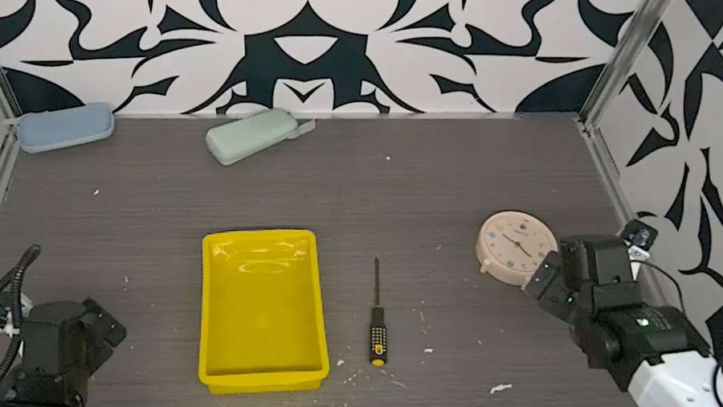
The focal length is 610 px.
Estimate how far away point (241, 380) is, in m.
0.831
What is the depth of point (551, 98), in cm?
124.3
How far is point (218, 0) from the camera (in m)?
1.083
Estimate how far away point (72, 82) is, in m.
1.210
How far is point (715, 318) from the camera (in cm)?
93.3
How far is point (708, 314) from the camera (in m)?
0.942
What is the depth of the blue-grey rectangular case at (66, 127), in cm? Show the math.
Endpoints: (19, 135), (114, 119)
Actual size ~ 18.1 cm
Apparent size = sqrt((114 - 19)**2 + (135 - 119)**2) = 96 px
Depth = focal length * actual size / apparent size = 610 * 18.1 / 96 = 115.0 cm
